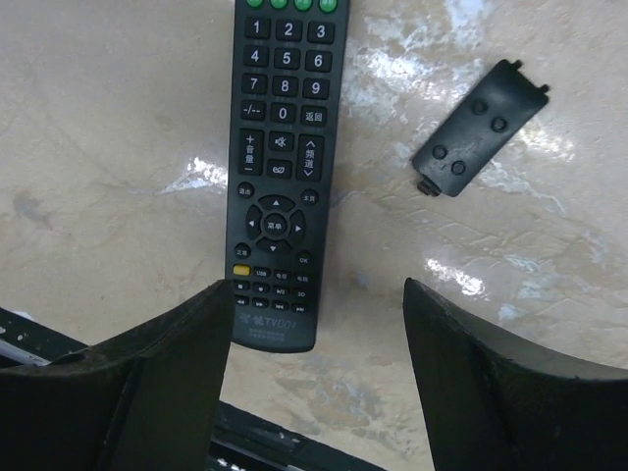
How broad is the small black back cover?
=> Something like 1.0 inches.
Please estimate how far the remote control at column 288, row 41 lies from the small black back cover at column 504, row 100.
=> Just about 3.7 inches.
